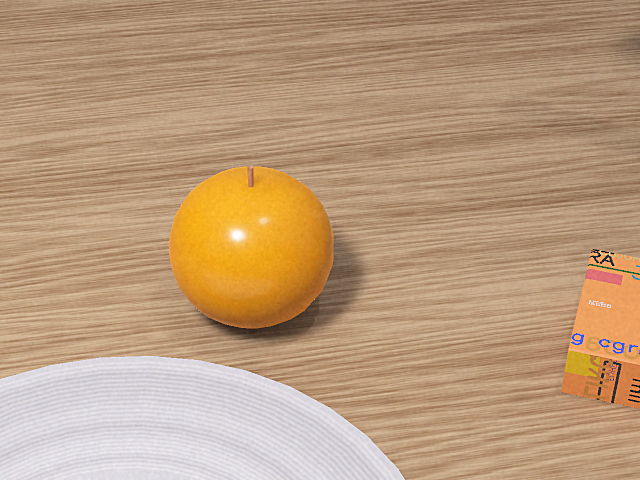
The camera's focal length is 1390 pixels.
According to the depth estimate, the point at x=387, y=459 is 0.554 metres from the camera.
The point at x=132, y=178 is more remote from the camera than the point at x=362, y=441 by 0.169 metres.
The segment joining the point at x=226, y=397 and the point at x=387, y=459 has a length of 0.076 metres.
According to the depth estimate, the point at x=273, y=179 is 0.617 metres from the camera.
